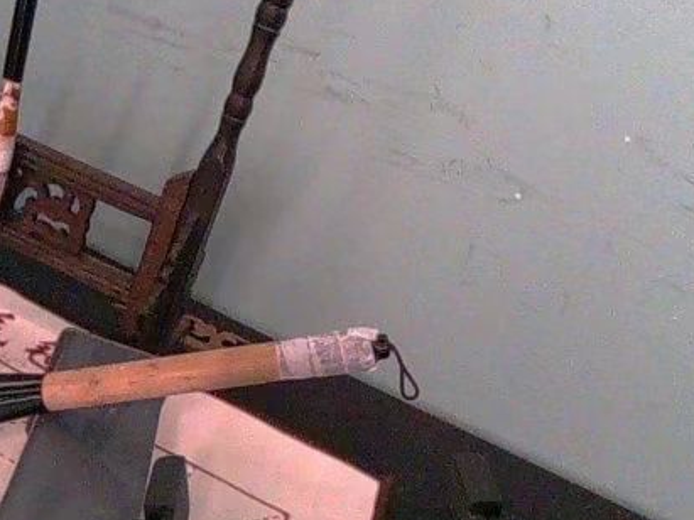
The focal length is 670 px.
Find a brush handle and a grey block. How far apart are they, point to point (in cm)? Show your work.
Brush handle: pixel (336, 353), depth ≈ 21.2 cm
Grey block: pixel (85, 463), depth ≈ 22.3 cm
Offset in the image plane ≈ 9.2 cm
Depth offset = 22.3 − 21.2 = 1.1 cm
Straight-line distance = √(offset in the image plane² + depth offset²) = √(9.2² + 1.1²) = 9.3 cm
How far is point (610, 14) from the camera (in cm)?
33.9
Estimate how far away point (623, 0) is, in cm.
33.5
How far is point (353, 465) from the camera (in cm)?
36.1
